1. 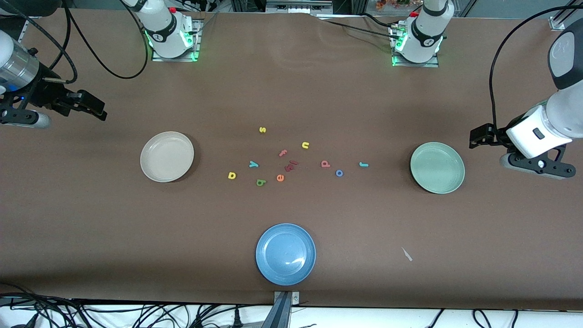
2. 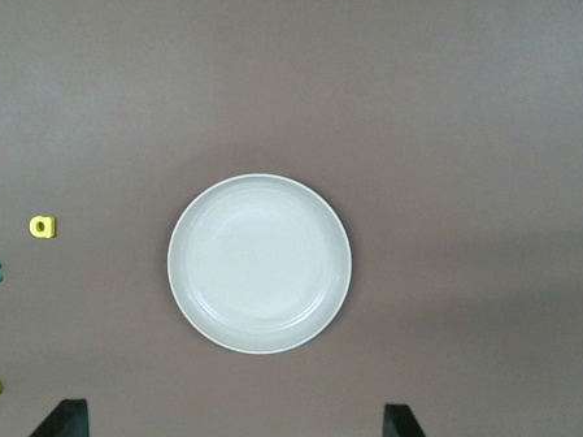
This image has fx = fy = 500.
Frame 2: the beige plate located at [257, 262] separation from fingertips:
0.40 m.
